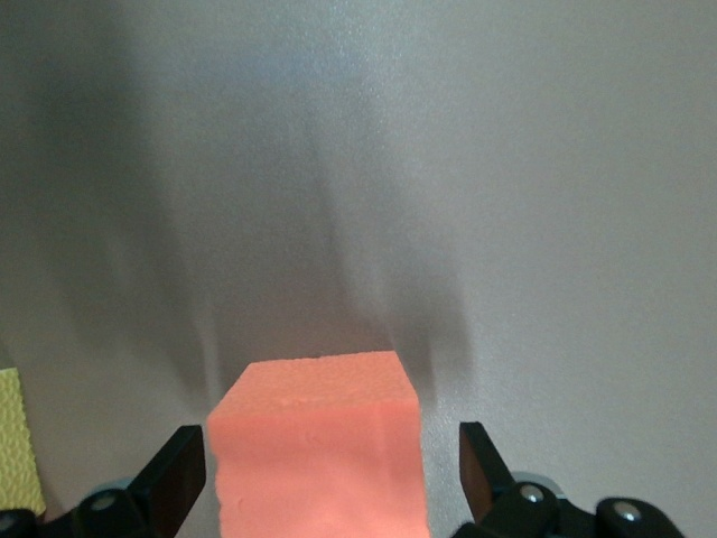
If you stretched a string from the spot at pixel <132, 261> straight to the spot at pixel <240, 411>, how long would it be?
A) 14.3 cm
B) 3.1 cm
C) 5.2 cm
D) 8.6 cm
D
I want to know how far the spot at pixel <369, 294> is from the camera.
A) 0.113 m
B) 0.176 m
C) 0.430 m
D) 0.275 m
B
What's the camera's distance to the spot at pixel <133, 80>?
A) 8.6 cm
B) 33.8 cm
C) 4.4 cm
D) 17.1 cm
D
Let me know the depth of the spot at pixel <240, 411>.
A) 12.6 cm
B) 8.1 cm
A
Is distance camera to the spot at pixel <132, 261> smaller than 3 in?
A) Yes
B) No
B
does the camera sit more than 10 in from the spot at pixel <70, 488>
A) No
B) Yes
A
